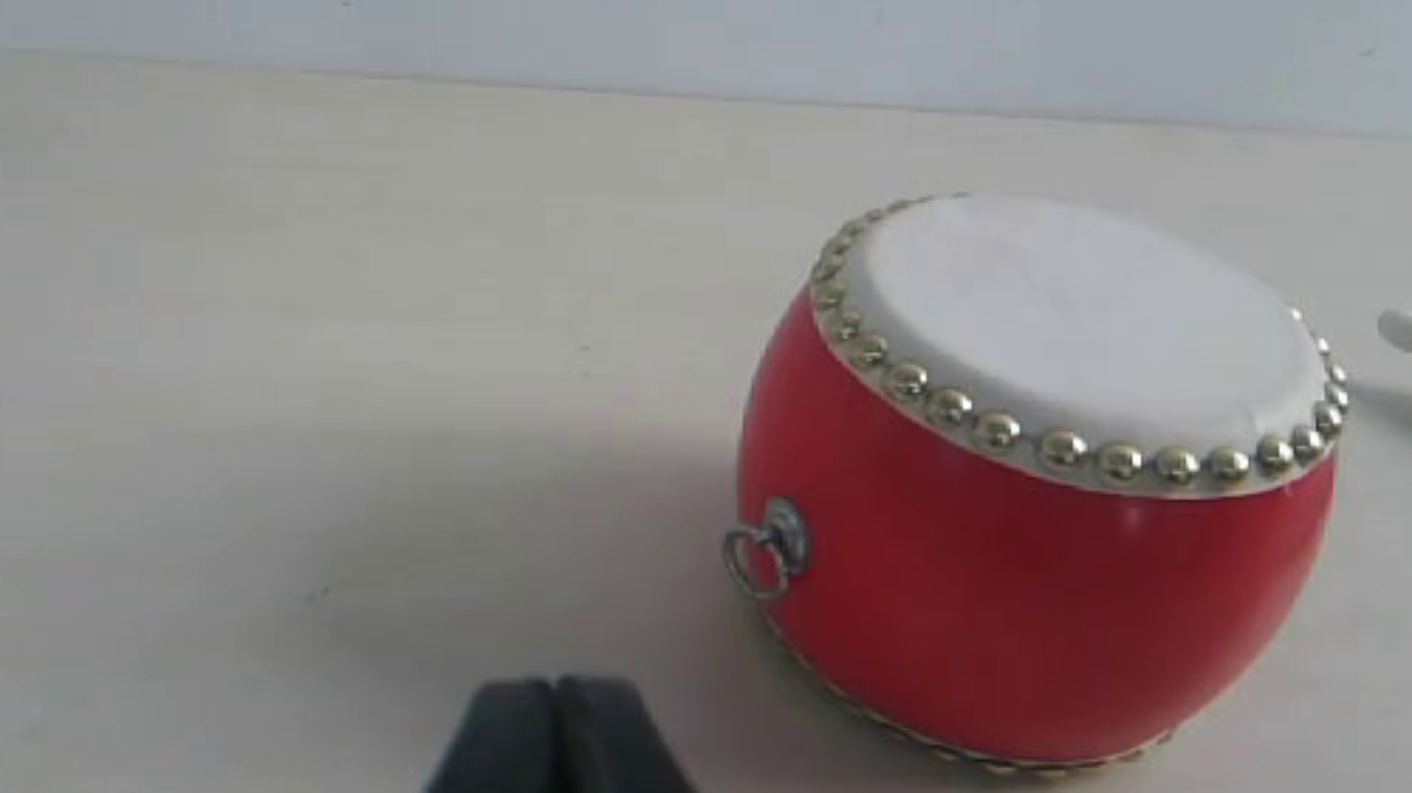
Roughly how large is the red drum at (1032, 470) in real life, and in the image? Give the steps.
True size ≈ 14.1 cm
Opposite edges: (904, 728), (1154, 228)
Apparent size = √((1154 - 904)² + (728 - 228)²) = 559 px
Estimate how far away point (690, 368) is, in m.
0.48
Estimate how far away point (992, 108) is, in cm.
69.8
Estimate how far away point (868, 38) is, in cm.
67.2
